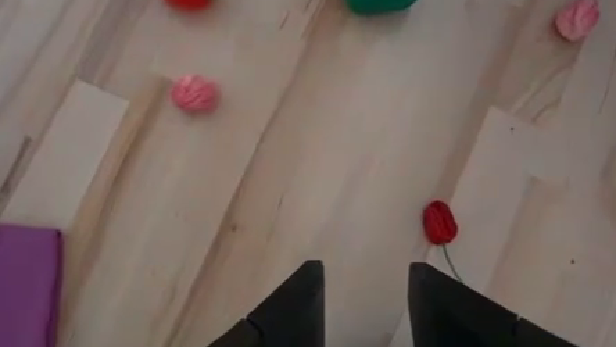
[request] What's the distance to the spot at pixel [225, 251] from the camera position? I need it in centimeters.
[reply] about 30.4 centimeters
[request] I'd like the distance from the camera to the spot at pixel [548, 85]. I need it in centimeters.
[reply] about 32.9 centimeters
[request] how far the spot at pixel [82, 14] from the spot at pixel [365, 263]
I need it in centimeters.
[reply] about 26.5 centimeters
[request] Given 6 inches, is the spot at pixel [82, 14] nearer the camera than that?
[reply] no
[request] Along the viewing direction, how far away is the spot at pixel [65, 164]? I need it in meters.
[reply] about 0.312 meters
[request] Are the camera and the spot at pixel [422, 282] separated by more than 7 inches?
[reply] no
